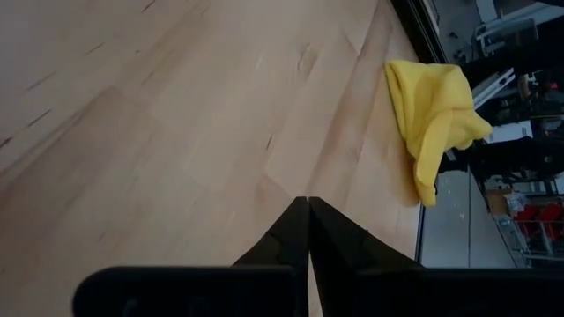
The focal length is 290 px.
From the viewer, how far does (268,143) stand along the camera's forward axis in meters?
0.191

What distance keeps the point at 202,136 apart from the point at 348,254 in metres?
0.116

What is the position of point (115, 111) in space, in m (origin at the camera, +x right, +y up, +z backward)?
(-0.075, 0.022, -0.126)

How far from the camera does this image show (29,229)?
0.100 meters

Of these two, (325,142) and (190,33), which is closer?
(190,33)

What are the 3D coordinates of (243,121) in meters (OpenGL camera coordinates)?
(-0.025, 0.025, -0.178)

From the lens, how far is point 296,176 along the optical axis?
0.207 meters

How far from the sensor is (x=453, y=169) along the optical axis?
58.7 cm

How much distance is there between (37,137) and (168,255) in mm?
71

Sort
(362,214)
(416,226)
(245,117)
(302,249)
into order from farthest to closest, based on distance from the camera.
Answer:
(416,226) → (362,214) → (245,117) → (302,249)

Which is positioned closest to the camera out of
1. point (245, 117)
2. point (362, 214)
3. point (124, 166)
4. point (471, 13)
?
point (124, 166)

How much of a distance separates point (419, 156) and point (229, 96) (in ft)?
0.817

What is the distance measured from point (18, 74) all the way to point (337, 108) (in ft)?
0.696

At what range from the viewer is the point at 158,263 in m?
0.131

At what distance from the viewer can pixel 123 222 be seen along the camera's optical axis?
0.402ft

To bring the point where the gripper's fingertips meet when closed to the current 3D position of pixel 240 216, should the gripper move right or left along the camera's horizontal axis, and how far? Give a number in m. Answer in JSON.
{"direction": "left", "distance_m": 0.036}

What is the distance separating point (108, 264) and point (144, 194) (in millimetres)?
32

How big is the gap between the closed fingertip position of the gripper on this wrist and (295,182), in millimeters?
96

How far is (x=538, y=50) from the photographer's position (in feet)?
1.309

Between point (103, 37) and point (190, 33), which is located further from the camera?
point (190, 33)

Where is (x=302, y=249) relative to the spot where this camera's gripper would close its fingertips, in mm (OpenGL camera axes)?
(-6, -1, 45)

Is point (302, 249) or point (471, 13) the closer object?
point (302, 249)

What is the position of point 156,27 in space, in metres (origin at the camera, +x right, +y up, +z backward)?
(-0.065, 0.069, -0.145)

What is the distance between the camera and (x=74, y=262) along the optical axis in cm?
10.8

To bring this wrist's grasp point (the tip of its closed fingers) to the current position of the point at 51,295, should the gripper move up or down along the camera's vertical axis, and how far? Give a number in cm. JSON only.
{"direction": "down", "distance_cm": 3.0}

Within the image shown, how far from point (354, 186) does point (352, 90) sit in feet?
0.314

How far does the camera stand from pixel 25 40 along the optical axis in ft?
0.350
